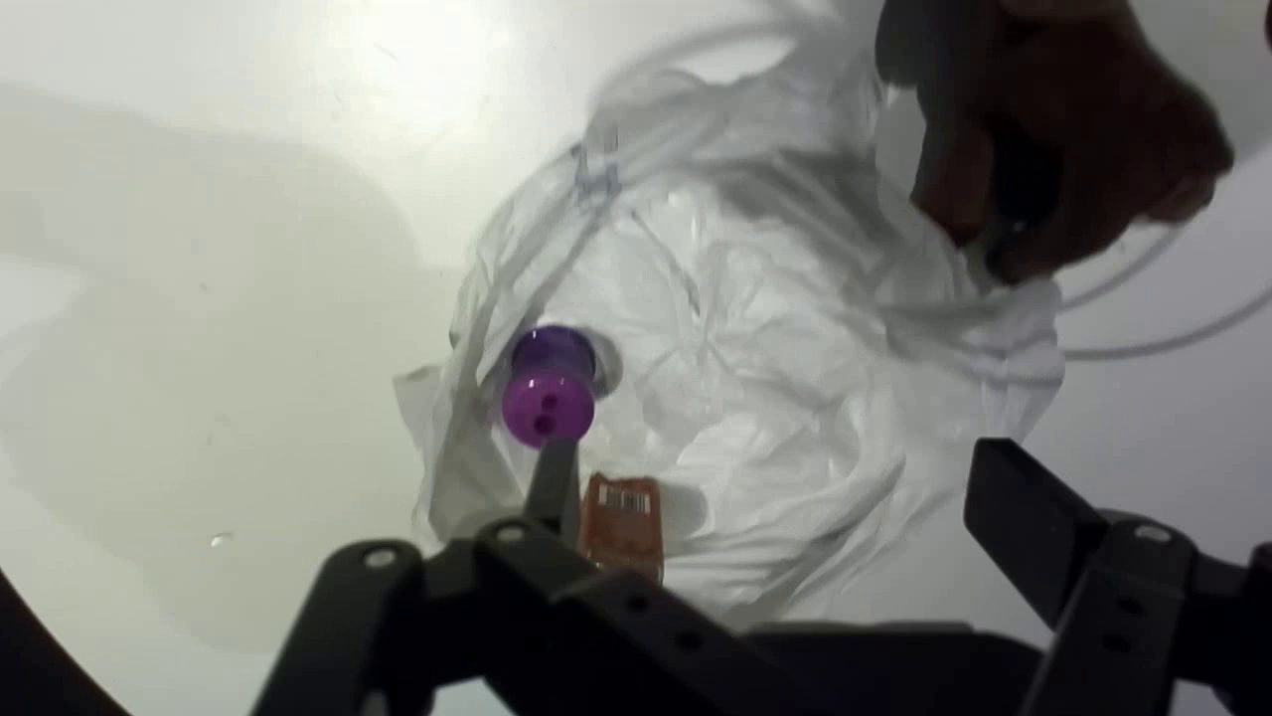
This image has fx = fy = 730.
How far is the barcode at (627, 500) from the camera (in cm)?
41.9
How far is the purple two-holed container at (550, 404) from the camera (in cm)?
34.4
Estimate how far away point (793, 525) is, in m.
0.432
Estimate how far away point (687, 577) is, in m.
0.441
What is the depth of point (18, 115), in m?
0.352
